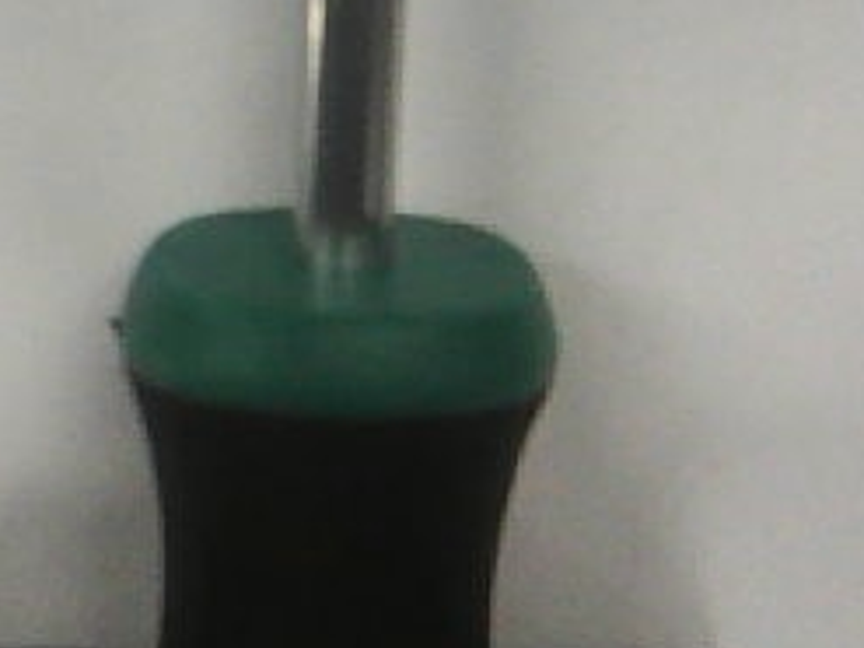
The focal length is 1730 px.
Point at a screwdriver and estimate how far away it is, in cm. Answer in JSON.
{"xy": [341, 355], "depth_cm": 9.1}
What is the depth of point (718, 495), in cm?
12.2
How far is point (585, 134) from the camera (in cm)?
11.6
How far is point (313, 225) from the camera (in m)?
0.10
